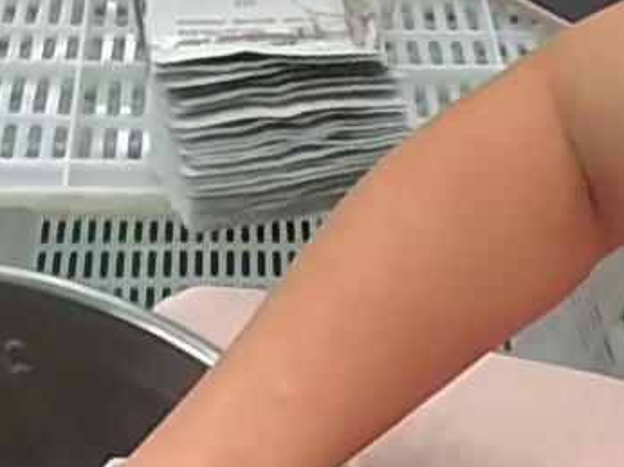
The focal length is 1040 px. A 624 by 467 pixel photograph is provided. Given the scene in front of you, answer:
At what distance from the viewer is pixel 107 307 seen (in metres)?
0.50

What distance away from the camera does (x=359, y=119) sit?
606 millimetres

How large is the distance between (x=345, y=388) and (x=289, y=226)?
0.949 feet

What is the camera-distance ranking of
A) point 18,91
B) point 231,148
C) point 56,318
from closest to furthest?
point 56,318 → point 231,148 → point 18,91

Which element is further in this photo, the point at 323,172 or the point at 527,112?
the point at 323,172

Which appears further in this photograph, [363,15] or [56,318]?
[363,15]

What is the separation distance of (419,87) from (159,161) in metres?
0.20

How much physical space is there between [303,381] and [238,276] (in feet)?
0.88

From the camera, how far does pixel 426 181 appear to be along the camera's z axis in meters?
0.34

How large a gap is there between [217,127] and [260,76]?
4.1 cm

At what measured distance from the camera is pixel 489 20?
801 millimetres

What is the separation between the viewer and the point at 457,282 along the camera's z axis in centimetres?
33.4

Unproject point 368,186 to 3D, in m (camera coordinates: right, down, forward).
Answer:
(0.019, -0.016, 0.347)

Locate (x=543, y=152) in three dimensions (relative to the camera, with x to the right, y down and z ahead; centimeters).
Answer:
(7.4, -2.6, 33.4)

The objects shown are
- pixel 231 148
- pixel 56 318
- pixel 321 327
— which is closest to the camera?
pixel 321 327

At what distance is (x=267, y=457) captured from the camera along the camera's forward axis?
32.4 cm

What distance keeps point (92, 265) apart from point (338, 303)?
286 millimetres

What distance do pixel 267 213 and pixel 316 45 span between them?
160mm

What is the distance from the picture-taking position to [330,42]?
720mm

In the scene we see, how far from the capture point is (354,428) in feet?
1.10

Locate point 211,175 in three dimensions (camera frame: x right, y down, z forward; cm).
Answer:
(-5.7, -3.3, 58.9)

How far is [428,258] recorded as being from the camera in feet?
1.09
